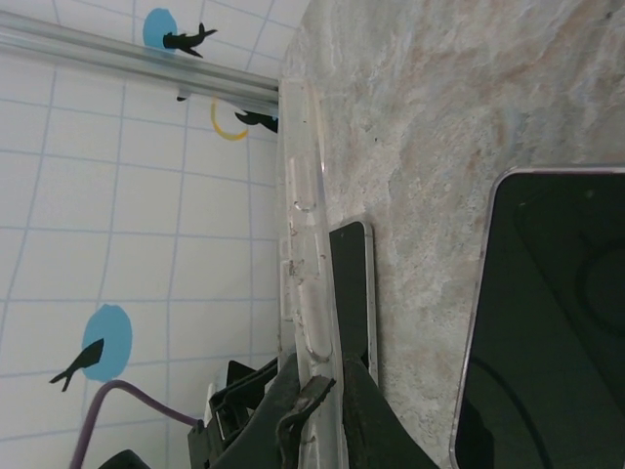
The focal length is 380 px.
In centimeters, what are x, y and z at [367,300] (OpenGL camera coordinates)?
(3.7, -4.7, -27.4)

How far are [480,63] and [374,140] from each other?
0.343 ft

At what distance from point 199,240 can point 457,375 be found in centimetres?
38.5

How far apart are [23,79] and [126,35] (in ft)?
0.449

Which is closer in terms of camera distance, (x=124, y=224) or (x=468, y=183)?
(x=468, y=183)

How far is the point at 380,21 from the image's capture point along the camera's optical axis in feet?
0.998

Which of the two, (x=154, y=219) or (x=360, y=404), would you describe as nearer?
(x=360, y=404)

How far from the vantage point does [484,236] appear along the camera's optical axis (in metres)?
0.177

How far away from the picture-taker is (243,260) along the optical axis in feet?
1.710

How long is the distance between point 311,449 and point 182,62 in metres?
0.578

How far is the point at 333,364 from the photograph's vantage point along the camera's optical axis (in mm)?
87

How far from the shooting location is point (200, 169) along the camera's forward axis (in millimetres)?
536

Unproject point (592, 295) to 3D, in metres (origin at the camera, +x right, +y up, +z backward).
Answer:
(0.097, -0.021, -0.133)

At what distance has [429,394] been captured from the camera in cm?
22.1

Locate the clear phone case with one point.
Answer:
(305, 225)

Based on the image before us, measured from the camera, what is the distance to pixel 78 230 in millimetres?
448

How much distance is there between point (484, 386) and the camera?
17.3 centimetres

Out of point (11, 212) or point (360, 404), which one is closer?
point (360, 404)
